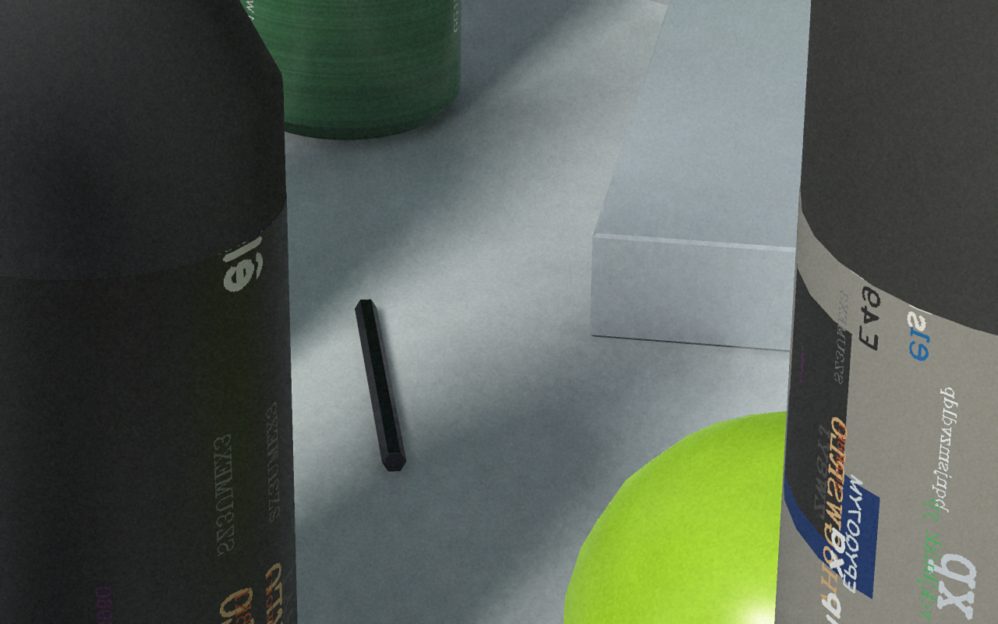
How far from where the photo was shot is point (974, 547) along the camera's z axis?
13.54 inches

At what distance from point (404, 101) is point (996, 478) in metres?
0.463

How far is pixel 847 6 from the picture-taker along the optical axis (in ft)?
1.109

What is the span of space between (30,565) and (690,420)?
21.9 centimetres

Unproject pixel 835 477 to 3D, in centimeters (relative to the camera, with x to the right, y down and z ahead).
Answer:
(4.2, 2.1, 36.0)

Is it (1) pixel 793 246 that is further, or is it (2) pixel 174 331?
(1) pixel 793 246

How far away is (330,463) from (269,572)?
145 mm

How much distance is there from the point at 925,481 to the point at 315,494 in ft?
0.932

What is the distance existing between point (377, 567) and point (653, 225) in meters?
0.130

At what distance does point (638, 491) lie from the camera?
47.9 centimetres

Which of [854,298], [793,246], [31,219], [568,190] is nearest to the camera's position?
[854,298]

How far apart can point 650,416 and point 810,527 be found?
0.915ft

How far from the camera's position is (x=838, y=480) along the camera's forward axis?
0.359m

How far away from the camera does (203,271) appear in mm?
447

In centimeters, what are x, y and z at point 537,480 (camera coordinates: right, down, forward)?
(0.8, 3.6, 62.1)

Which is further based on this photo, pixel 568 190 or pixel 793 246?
pixel 568 190

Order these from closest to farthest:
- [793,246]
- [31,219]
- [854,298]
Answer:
[854,298], [31,219], [793,246]

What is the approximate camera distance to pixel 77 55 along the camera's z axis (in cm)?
43.2

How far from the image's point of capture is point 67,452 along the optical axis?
0.452 m

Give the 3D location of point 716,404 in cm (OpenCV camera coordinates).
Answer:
(4.9, 2.1, 65.3)

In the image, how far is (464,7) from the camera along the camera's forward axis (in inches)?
35.14

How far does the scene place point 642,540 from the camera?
0.467 meters

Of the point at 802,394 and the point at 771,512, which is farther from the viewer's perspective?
the point at 771,512
